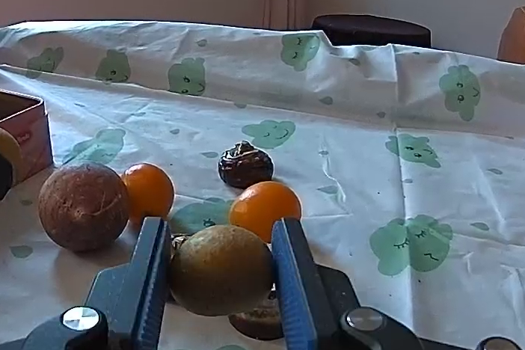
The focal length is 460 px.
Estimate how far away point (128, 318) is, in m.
0.08
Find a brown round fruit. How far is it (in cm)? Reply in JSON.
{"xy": [84, 199], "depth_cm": 21.6}
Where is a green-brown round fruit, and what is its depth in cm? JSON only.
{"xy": [221, 270], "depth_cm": 10.7}
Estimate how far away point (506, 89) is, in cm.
40.1
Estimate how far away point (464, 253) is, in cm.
22.4
